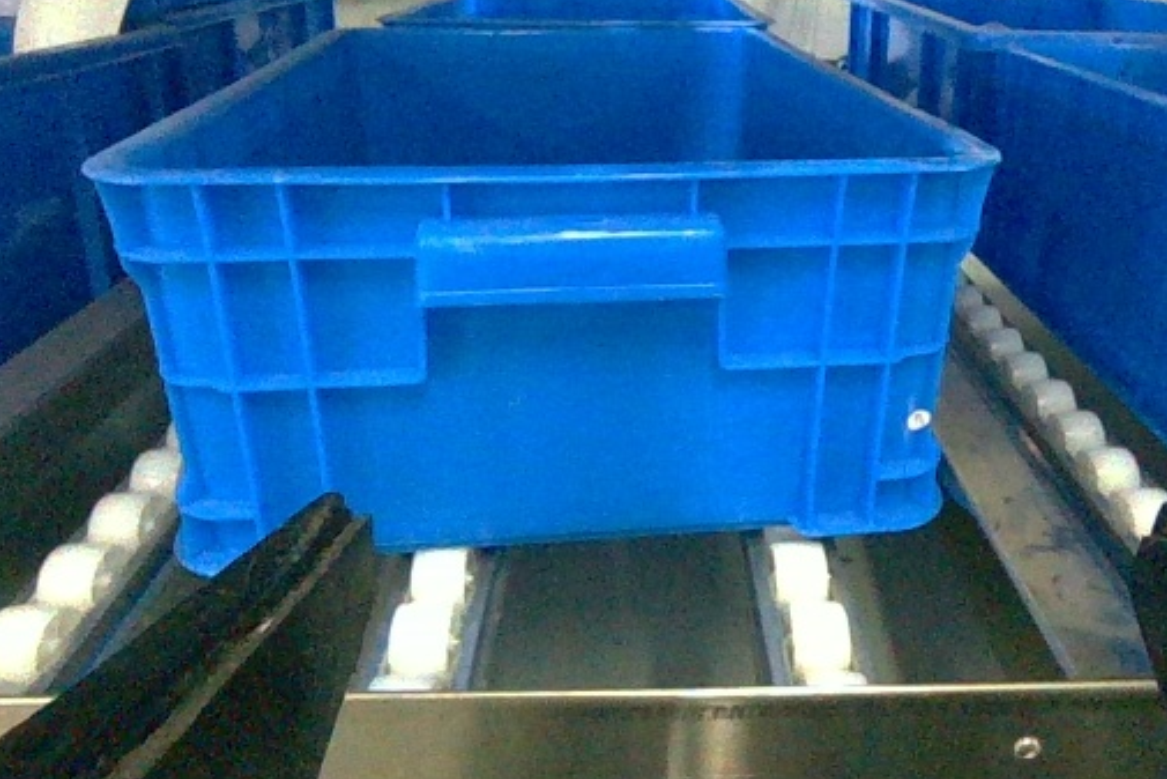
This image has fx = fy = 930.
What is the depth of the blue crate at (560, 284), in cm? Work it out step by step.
Actual span ≈ 28.7 cm
Opposite edges: (148, 309), (960, 260)
Apparent span = sqrt((960 - 148)^2 + (309 - 260)^2) = 813 px
Depth = focal length * actual span / apparent span = 930 * 28.7 / 813 = 32.8 cm
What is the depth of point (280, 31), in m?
0.919
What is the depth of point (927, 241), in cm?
33.5
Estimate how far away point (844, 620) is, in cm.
34.3
